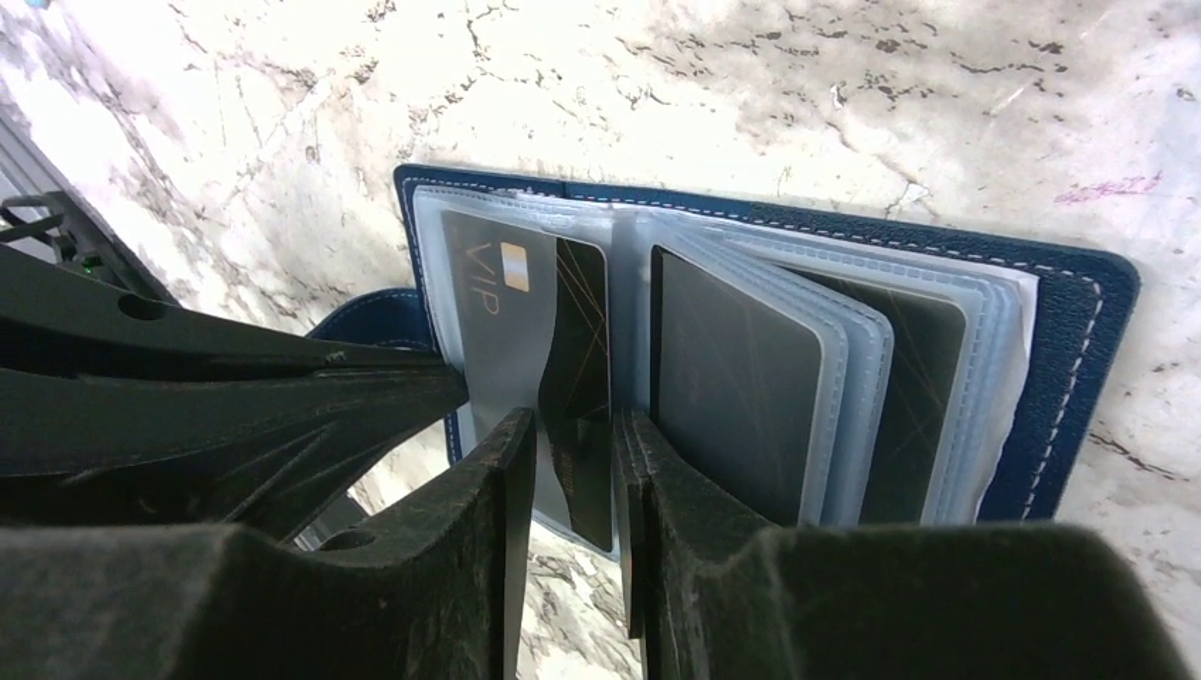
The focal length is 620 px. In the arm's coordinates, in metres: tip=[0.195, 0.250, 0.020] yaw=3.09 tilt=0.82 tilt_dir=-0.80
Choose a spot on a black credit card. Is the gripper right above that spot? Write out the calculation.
Black credit card: pixel (531, 303)
Spot straight below the gripper: (583, 415)
Gap right in the picture ~ -0.014 m
Gap up in the picture ~ 0.026 m
Picture right, in the arm's axes = (cos(yaw), sin(yaw)) = (cos(3.09), sin(3.09)) = (-0.999, 0.052)
Picture up, in the arm's axes = (-sin(yaw), cos(yaw)) = (-0.052, -0.999)
Move = gap right * picture right + gap up * picture up = -0.014 * (-0.999, 0.052) + 0.026 * (-0.052, -0.999) = (0.013, -0.027) m
Target = tip + move = (0.195, 0.250) + (0.013, -0.027) = (0.208, 0.223) m
Length of the move = sqrt(0.013**2 + (-0.027)**2) = 0.030 m
Lined up (within 0.02 m)? 0.030 >= 0.02, so no
